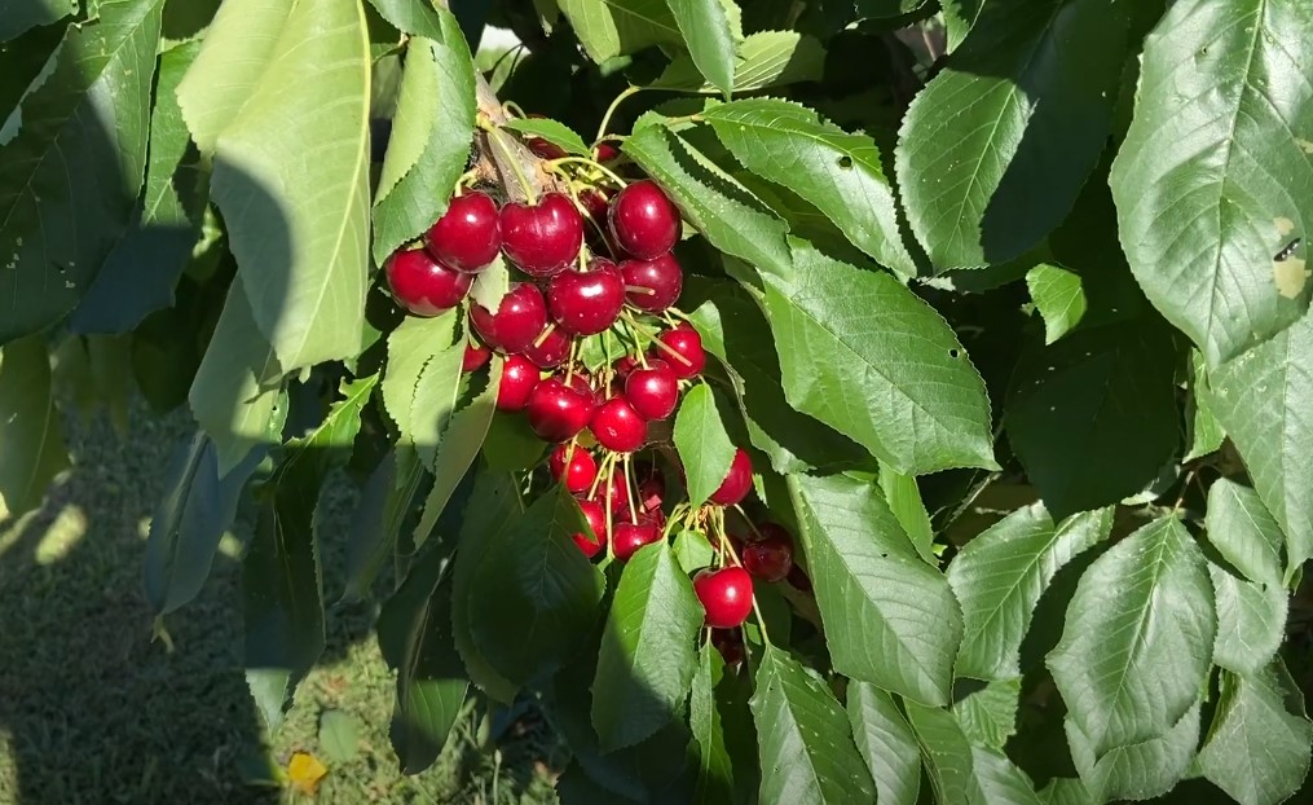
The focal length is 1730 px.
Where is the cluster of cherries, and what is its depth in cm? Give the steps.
Pixel: (611, 391)
Opposite edges: (476, 190), (740, 655)
Span in pixels = sqrt((740 - 476)^2 + (655 - 190)^2) = 535 px
Physical span: about 18.2 cm
Distance from the camera = focal length * physical span / span in pixels = 1730 * 18.2 / 535 = 58.9 cm
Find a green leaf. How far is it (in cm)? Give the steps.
Pixel: (877, 365)
Opposite edges: (762, 276), (990, 467)
Span in pixels = sqrt((990 - 762)^2 + (467 - 276)^2) = 297 px
Physical span: about 9.8 cm
Distance from the camera = focal length * physical span / span in pixels = 1730 * 9.8 / 297 = 57.1 cm
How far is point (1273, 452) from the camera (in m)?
0.520
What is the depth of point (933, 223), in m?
0.549
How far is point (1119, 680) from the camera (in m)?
0.621
